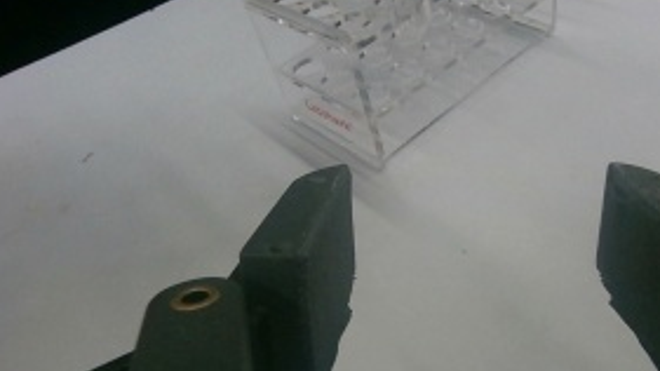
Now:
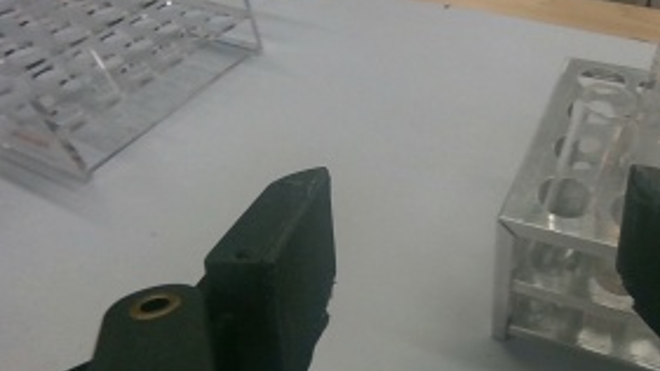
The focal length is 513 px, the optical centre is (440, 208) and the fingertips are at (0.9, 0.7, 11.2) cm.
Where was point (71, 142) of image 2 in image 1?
[377, 125]
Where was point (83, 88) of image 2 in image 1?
[394, 67]
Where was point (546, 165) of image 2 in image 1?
out of view
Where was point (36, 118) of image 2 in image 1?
[344, 96]
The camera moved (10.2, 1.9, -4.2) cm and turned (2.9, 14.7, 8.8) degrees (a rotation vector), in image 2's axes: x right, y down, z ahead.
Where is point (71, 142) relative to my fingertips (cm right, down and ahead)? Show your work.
Same point in image 1: (377, 125)
Lens distortion: small
Without the rotation = (377, 125) rotated by (-2.9, -14.7, -8.8) degrees = (226, 168)
Disparity in x = 226 - 71 = 155 px
Pixels from centre = 226 - 440 = -214 px
Depth = (focal length * move right - pixels from centre * move ahead) / disparity = (513 * 10.2 - (-214) * (-4.2)) / 155 = (5232.6 - 898.8) / 155 = 4333.8 / 155 = 28.0 cm
Right of the camera ≈ -20.4 cm
Down from the camera ≈ -3.7 cm
Offset = (right, down, depth) - fingertips = (-20.4, -3.7, 28.0) - (0.9, 0.7, 11.2) = (-21.3, -4.4, 16.8) cm
Would closing now pinch that exact spot? no
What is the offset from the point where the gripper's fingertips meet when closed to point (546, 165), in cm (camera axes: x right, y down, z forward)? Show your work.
Same point in image 1: out of view, so can't triangulate
Estimated depth ≈ 17.3 cm
Right of the camera = (x - centre x) * depth / focal length = (546 - 440) * 17.3 / 513 = 3.6 cm
Down from the camera = (y - centre y) * depth / focal length = (165 - 208) * 17.3 / 513 = -1.5 cm
Offset = (right, down, depth) - fingertips = (3.6, -1.5, 17.3) - (0.9, 0.7, 11.2) = (2.7, -2.2, 6.1) cm
Would closing now pinch that exact spot? no
